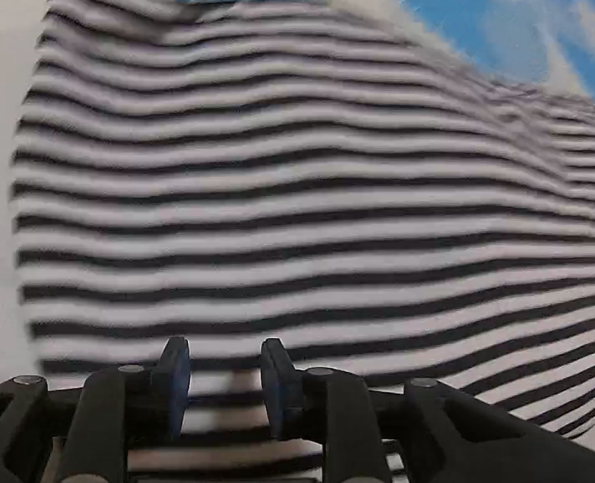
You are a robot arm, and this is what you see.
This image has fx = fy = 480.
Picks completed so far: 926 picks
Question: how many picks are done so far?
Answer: 926 picks have been completed so far.

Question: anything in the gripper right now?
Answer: No, the jaws are open with nothing gripped between them.

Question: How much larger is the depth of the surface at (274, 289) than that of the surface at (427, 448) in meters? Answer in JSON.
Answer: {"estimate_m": 0.16}

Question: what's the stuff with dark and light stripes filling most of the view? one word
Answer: Fabric

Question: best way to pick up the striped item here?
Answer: Pinch a raised fold or an edge and lift slowly so it doesn't slip out.

